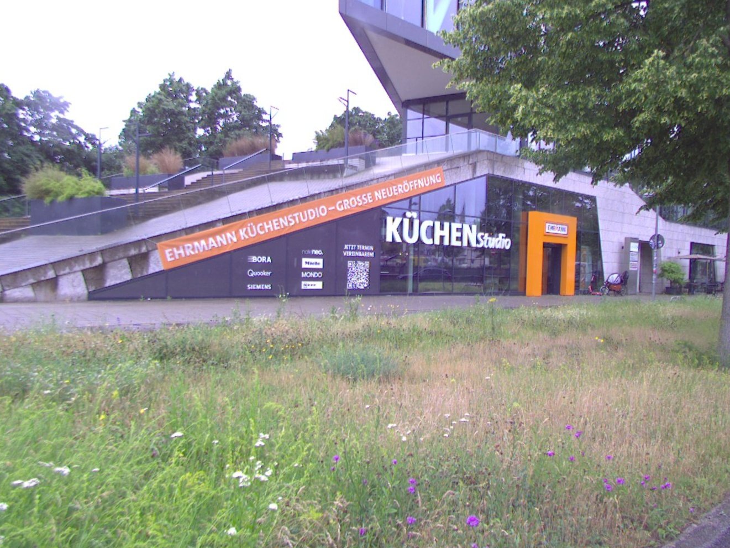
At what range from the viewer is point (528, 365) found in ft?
20.9

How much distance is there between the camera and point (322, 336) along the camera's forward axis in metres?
8.14

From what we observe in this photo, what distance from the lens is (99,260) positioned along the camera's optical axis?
15.4m

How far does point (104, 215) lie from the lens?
17852 mm

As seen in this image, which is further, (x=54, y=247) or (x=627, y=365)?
(x=54, y=247)

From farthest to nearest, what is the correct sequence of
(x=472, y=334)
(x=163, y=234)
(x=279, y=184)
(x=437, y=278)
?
(x=437, y=278) → (x=279, y=184) → (x=163, y=234) → (x=472, y=334)

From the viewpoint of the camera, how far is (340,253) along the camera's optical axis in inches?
788

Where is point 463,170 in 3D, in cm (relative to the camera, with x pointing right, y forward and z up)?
(427, 2359, 431)

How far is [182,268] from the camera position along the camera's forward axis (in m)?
16.7

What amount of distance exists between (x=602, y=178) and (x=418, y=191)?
12.3 metres

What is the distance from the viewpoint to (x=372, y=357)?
6446 mm

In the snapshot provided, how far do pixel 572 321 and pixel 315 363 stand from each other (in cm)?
660

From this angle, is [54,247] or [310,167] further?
[310,167]

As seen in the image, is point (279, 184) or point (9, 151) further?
point (9, 151)

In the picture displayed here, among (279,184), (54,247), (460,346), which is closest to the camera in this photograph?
(460,346)

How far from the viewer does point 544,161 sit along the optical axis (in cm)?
1046

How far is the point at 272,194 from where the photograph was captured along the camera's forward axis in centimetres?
2070

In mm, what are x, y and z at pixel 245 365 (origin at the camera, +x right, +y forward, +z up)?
(-1373, 6350, -1013)

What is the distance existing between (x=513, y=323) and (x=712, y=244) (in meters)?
40.9

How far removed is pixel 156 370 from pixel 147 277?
1130cm

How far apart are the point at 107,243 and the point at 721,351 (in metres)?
15.0

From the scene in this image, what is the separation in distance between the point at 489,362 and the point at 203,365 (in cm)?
359

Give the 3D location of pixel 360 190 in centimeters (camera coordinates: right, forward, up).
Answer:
(-16, 2046, 299)
